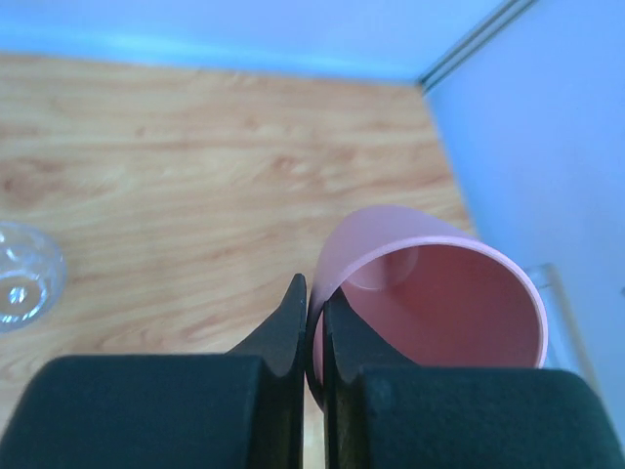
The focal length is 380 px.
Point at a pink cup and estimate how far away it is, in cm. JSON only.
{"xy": [441, 295], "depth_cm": 17.1}
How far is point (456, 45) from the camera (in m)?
0.72
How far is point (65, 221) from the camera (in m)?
0.39
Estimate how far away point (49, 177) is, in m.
0.39
